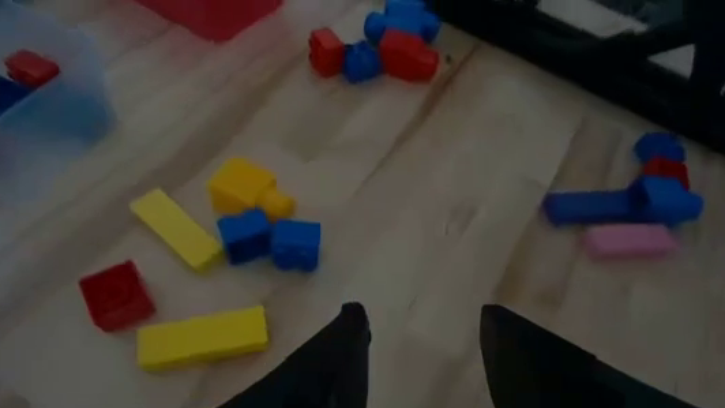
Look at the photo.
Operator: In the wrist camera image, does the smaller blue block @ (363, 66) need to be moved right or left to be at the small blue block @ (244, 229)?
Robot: Left
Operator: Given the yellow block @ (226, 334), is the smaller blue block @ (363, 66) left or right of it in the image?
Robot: Right
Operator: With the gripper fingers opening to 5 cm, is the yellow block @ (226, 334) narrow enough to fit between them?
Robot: Yep
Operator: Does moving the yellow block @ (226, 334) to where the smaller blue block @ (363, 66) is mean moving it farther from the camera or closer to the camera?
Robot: Farther
